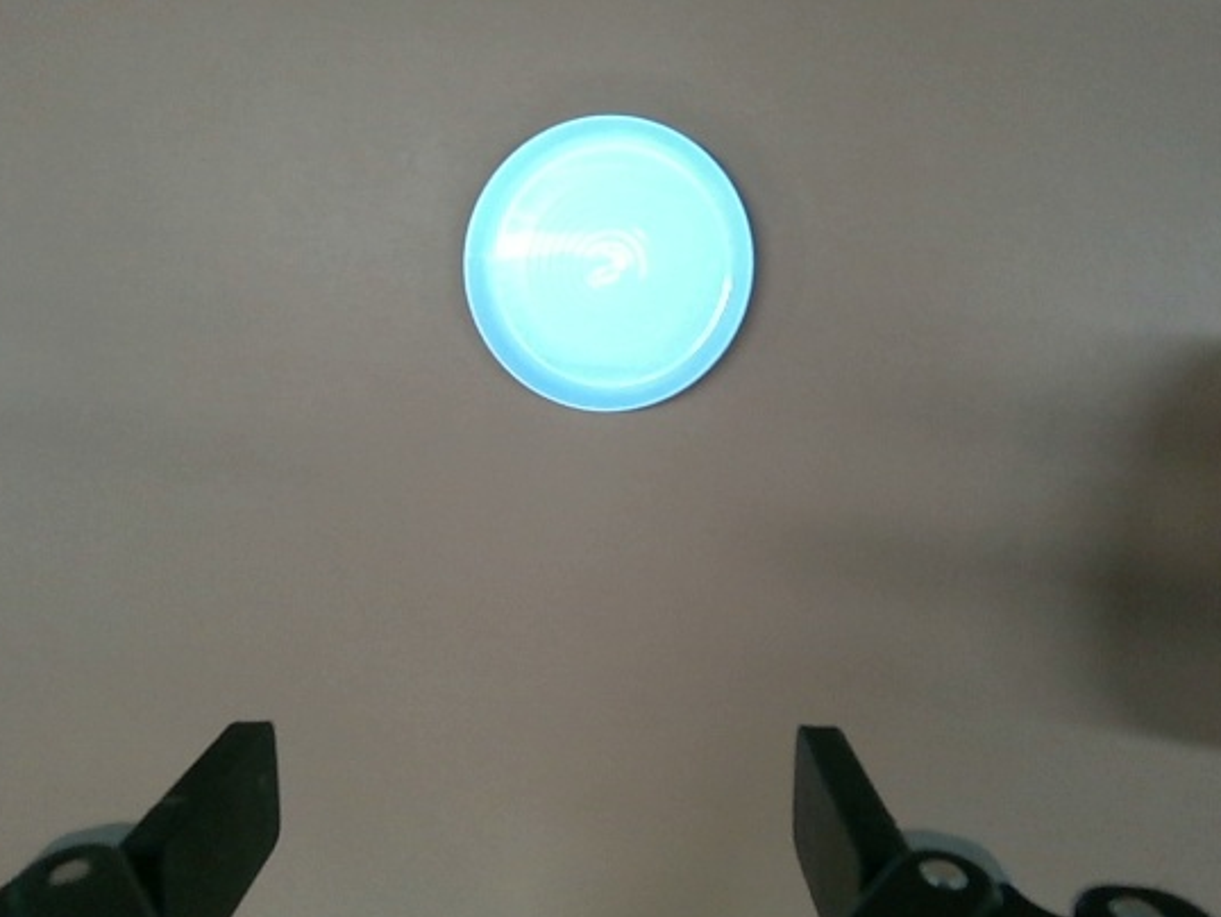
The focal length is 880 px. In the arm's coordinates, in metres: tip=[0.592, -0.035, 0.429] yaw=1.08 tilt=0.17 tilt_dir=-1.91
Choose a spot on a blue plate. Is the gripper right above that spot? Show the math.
Blue plate: at (611, 250)
Where the gripper would land: (682, 462)
Gap right in the picture ≈ -0.044 m
Gap up in the picture ≈ 0.139 m
Picture right, in the arm's axes = (cos(yaw), sin(yaw)) = (cos(1.08), sin(1.08)) = (0.471, 0.882)
Picture up, in the arm's axes = (-sin(yaw), cos(yaw)) = (-0.882, 0.471)
Move = gap right · picture right + gap up · picture up = -0.044 · (0.471, 0.882) + 0.139 · (-0.882, 0.471) = (-0.143, 0.027) m
New position = tip + move = (0.592, -0.035) + (-0.143, 0.027) = (0.449, -0.008) m
Distance to move = √((-0.143)² + 0.027²) = 0.146 m
Lined up (within 0.02 m)? 0.146 ≥ 0.02, so no
